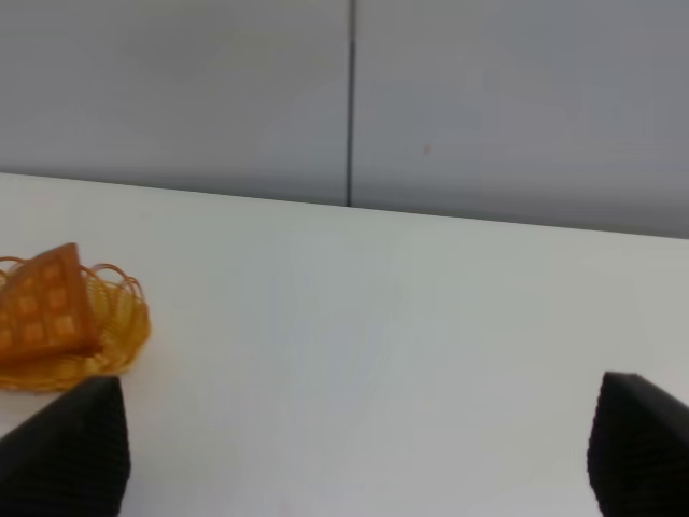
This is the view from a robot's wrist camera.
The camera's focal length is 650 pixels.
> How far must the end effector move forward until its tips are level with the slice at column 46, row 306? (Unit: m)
0.354 m.
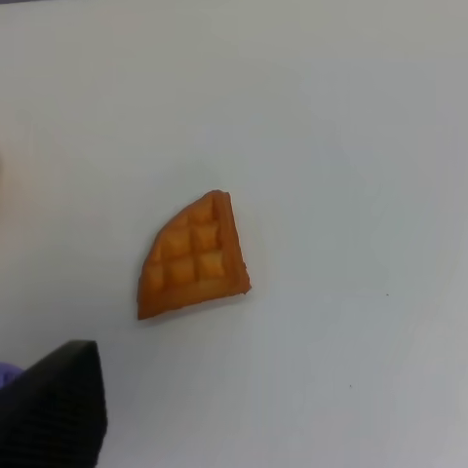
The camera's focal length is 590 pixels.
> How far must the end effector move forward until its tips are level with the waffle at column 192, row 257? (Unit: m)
0.308 m.
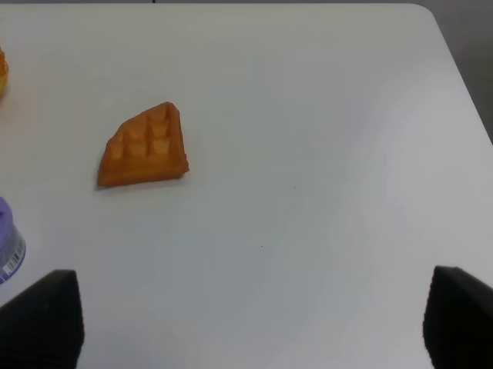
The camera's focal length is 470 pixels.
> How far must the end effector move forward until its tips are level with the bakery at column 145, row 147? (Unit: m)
0.338 m.
